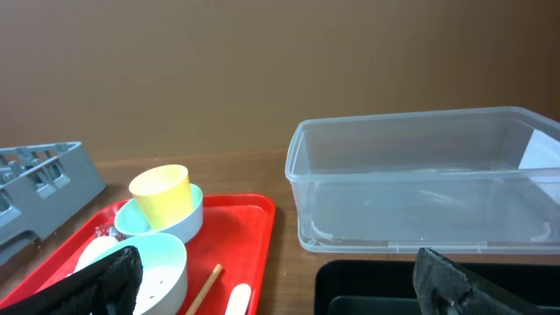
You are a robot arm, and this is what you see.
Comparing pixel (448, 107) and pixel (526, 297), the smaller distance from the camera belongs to pixel (526, 297).
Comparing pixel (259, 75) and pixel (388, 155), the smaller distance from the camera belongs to pixel (388, 155).
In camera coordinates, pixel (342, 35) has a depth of 0.517 m.
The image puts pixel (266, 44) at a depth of 0.541 m.
